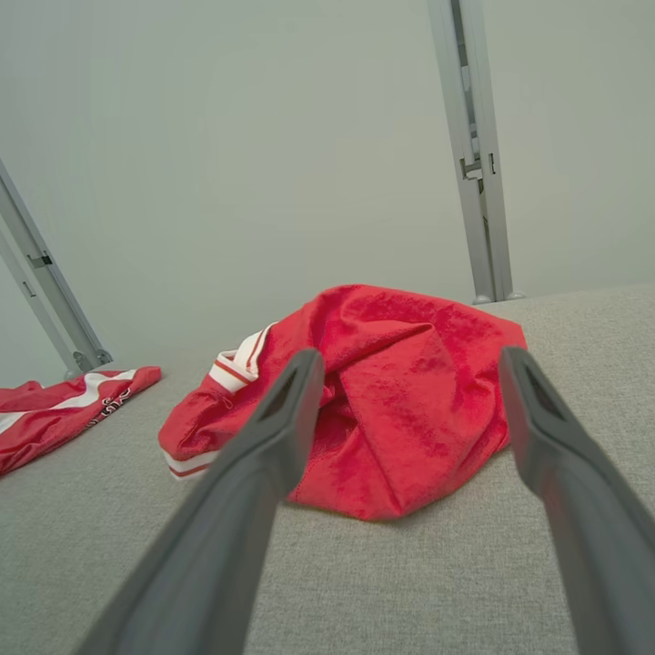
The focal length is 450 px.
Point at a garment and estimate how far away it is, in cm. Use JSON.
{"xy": [413, 428], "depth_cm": 28.8}
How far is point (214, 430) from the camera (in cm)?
31.2
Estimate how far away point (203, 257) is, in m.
0.977
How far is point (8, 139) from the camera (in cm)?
93.0
